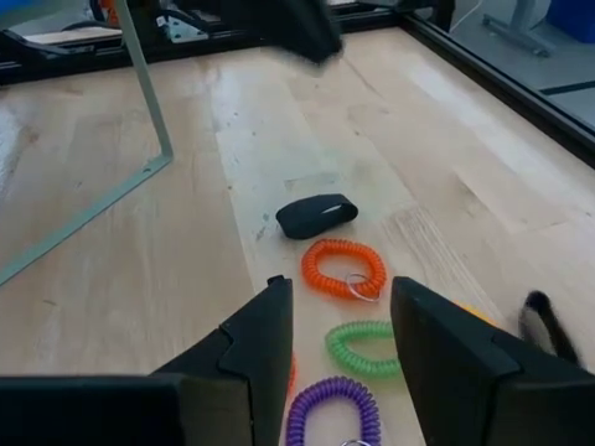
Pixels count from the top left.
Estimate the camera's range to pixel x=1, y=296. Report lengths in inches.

About 10.4 in

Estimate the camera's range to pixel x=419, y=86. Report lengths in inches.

About 17.9 in

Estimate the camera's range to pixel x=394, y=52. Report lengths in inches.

About 20.7 in

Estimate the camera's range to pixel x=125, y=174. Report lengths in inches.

About 14.1 in

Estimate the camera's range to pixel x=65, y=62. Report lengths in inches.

About 20.2 in

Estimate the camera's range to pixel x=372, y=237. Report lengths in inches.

About 11.4 in

